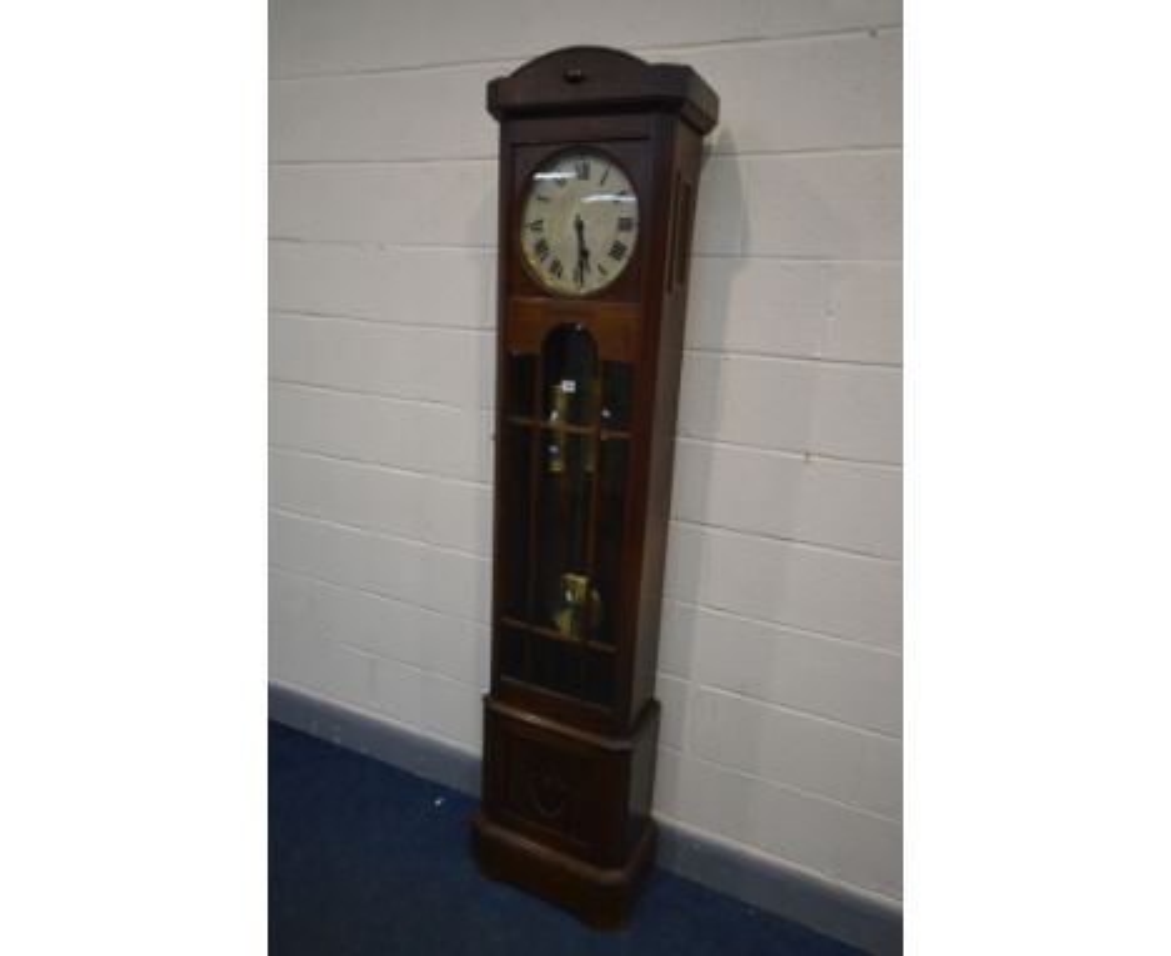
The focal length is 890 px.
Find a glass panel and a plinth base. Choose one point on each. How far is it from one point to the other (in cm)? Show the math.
Glass panel: pixel (609, 536), depth ≈ 196.9 cm
Plinth base: pixel (564, 872), depth ≈ 209.9 cm
Gap in the image plane ≈ 81.0 cm
Depth gap = 209.9 - 196.9 = 13.0 cm
Straight-line distance = sqrt(gap in the image plane^2 + depth gap^2) = sqrt(81.0^2 + 13.0^2) = 82.0 cm
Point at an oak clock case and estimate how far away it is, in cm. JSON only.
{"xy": [586, 461], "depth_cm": 196.7}
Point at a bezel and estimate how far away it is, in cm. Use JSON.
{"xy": [524, 203], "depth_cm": 179.5}
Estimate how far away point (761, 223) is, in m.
1.838
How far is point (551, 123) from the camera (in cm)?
171.6
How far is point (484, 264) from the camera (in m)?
2.135
